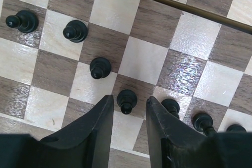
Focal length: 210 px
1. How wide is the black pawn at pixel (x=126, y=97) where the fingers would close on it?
1.6 centimeters
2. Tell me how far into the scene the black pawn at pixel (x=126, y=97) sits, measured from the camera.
16.0 centimeters
